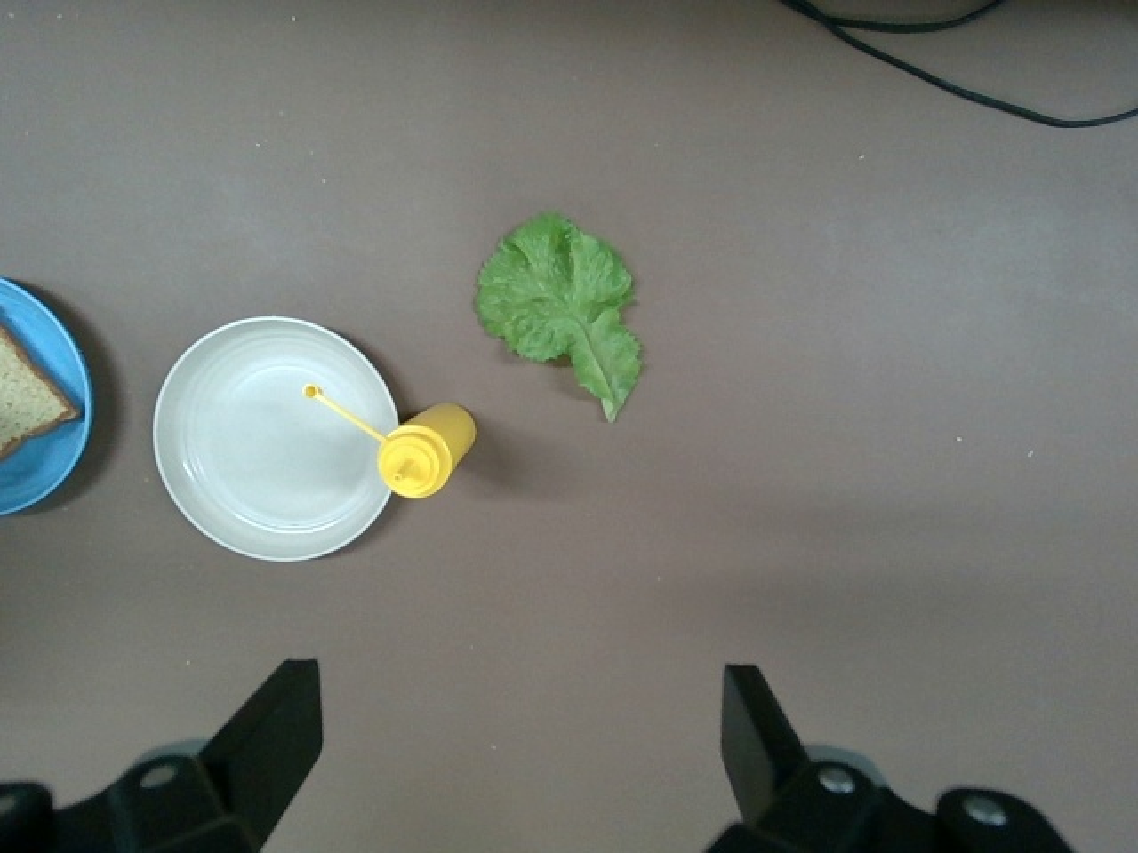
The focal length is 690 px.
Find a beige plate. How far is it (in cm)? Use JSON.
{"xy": [214, 500], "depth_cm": 56.8}
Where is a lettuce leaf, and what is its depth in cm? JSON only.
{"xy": [560, 308], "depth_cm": 54.9}
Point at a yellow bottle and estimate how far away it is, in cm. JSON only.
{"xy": [429, 446], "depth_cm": 42.5}
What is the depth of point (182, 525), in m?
0.58
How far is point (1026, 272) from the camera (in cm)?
56.8
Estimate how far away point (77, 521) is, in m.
0.58
